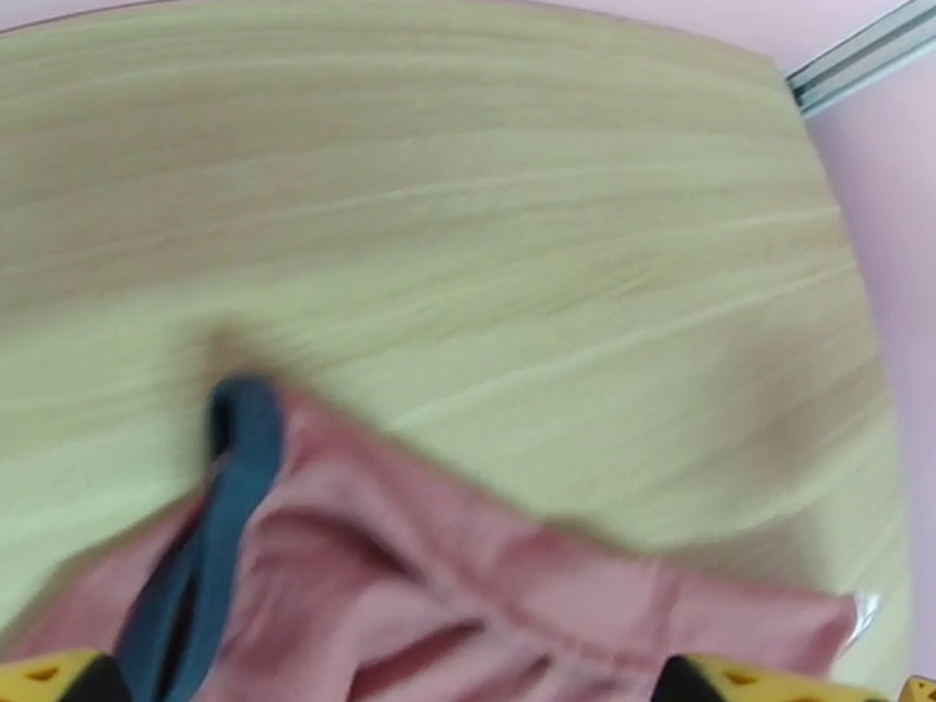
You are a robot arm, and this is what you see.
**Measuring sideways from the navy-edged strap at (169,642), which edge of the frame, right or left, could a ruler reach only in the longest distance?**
right

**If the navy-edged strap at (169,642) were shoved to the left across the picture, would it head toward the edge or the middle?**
the edge

